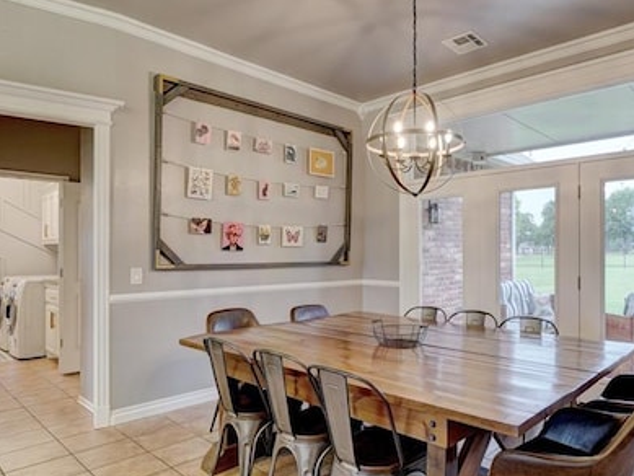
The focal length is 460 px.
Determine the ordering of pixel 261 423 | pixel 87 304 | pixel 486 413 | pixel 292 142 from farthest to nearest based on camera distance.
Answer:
pixel 292 142 → pixel 87 304 → pixel 261 423 → pixel 486 413

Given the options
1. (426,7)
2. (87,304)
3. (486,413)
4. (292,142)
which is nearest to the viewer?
(486,413)

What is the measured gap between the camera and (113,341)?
12.1 feet

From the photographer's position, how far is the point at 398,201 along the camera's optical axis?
4.94 m

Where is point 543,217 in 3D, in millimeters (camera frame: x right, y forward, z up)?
(1971, 3749, 178)

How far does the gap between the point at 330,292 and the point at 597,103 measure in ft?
10.3

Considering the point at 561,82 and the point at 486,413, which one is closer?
the point at 486,413

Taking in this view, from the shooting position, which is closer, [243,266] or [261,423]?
[261,423]

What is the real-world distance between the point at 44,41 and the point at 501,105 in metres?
3.53

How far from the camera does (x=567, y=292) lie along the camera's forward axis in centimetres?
353

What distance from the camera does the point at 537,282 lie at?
12.5 ft

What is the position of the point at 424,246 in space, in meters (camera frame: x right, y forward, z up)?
(1.16, 4.76, -0.10)

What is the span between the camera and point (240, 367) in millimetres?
2535

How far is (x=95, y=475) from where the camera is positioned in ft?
9.23

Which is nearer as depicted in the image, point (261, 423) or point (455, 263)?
point (261, 423)

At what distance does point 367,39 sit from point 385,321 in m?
2.28

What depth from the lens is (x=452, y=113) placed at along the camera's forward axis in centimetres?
448

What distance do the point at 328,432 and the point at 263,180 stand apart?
2.95 meters

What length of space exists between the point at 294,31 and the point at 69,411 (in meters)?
3.47

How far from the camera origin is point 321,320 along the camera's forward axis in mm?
3432

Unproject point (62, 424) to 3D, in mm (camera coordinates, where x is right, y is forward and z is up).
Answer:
(-1820, 3670, -1378)

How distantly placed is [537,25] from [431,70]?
115 cm

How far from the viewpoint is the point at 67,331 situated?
5.15 m
